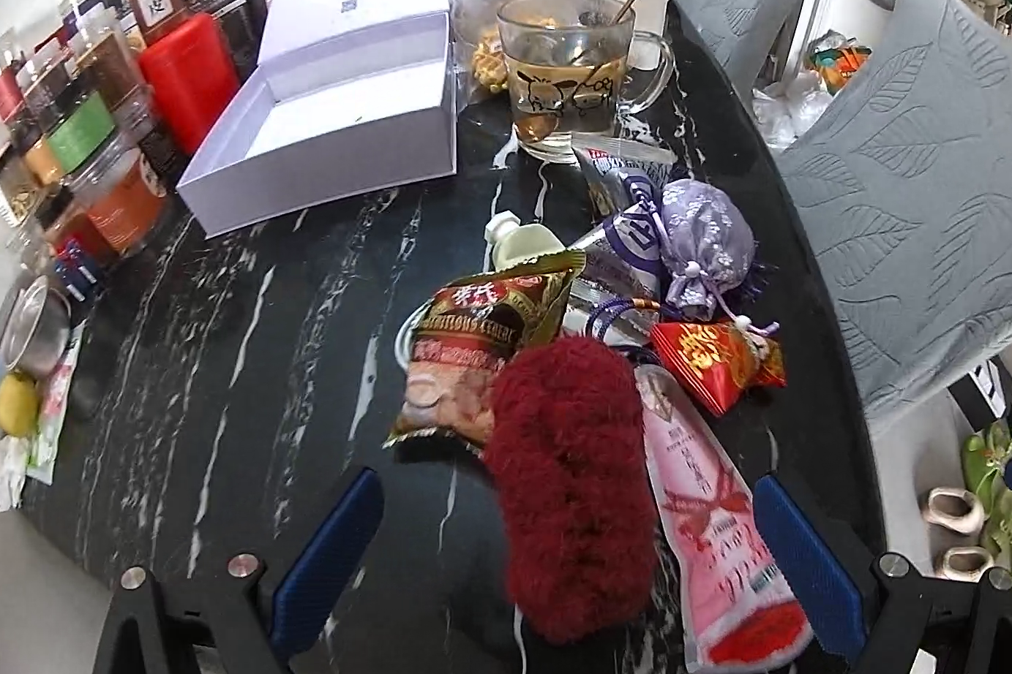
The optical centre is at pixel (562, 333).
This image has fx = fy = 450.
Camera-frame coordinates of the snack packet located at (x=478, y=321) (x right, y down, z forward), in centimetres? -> [-3.3, -0.7, 17.4]
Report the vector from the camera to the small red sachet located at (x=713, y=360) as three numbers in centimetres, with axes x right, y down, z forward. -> [6.3, 0.9, 18.1]
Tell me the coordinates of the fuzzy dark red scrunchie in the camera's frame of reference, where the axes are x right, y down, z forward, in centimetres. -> [0.0, 3.4, 12.9]
